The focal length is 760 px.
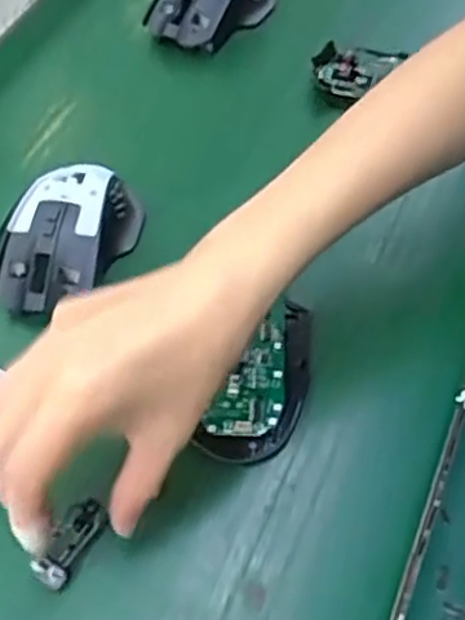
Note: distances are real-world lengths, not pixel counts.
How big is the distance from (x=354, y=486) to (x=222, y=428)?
12.4cm

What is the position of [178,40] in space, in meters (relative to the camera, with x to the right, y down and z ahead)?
(-0.039, -0.194, 0.543)

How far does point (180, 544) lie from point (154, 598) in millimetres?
27

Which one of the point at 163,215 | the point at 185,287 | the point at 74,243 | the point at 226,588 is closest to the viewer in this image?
the point at 185,287

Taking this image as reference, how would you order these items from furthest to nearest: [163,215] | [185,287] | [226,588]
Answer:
[163,215] > [226,588] > [185,287]

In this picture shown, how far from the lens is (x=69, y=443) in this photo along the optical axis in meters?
0.29

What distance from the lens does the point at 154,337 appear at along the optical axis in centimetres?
29.7

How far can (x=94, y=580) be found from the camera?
1.150ft

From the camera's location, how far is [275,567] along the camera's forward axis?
35.3 centimetres

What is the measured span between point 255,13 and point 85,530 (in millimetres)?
391

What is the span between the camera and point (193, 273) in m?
0.32

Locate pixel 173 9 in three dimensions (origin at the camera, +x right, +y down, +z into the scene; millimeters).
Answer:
(-43, -221, 553)

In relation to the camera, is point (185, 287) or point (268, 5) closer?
point (185, 287)

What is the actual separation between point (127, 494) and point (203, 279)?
0.10 m

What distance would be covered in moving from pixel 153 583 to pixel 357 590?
5.22 inches

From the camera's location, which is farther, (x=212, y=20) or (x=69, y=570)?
(x=212, y=20)

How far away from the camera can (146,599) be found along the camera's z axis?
0.34m

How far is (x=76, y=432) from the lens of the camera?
29.5 centimetres

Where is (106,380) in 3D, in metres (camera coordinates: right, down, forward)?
(-0.048, 0.027, 0.292)

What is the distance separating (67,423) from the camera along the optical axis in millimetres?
294

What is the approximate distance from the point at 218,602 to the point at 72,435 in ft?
0.37

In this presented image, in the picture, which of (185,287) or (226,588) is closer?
(185,287)

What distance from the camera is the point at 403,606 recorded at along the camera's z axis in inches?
13.65
